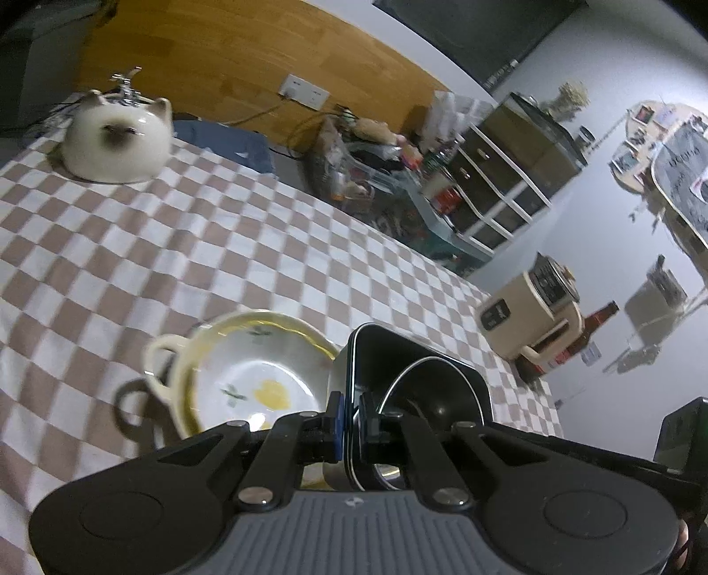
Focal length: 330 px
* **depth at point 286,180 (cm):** 97.5
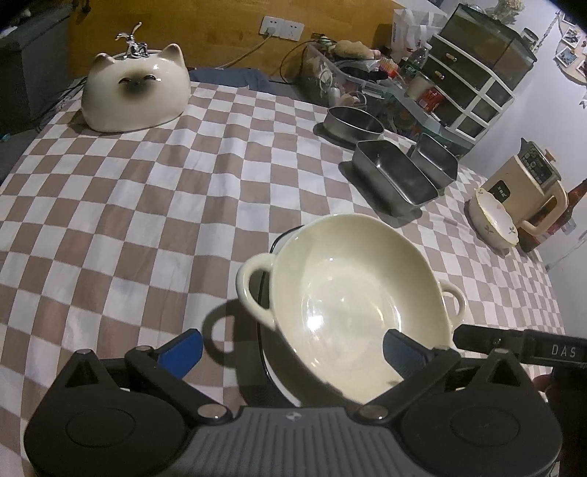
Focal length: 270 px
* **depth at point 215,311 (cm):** 23.9
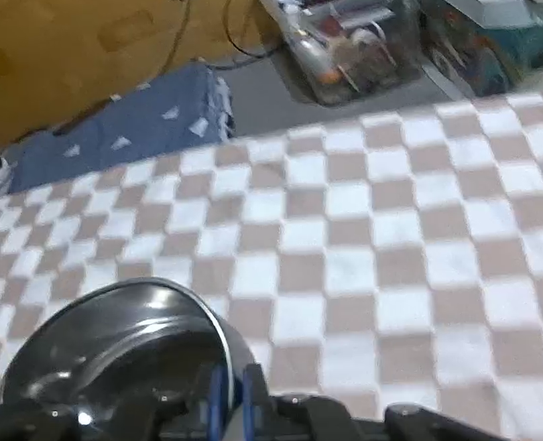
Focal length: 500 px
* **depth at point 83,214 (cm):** 52.6
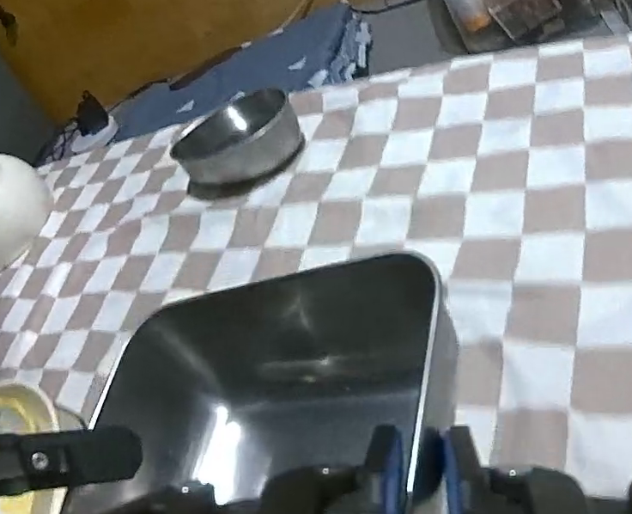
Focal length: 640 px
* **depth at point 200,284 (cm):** 48.0
